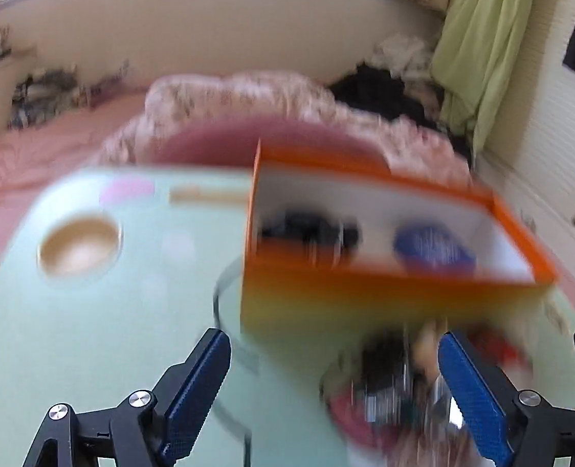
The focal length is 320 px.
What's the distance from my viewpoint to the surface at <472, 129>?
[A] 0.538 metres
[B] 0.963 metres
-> B
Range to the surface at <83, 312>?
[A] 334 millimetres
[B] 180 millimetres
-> B
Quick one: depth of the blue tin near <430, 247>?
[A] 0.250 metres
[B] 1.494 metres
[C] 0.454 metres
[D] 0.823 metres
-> A
